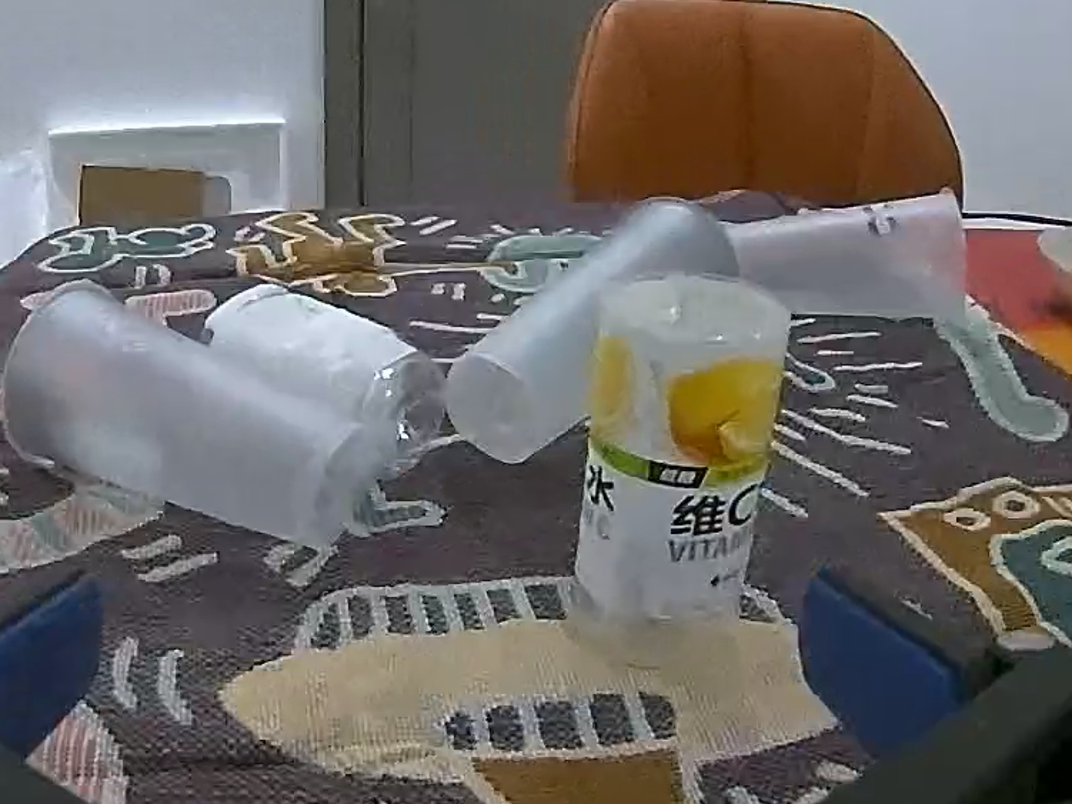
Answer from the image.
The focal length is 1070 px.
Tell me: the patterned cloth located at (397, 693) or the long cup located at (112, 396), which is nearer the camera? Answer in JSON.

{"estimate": "patterned cloth"}

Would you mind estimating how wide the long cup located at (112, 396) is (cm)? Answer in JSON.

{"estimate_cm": 6.5}

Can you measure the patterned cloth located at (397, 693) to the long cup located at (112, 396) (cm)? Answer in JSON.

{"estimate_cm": 17.4}

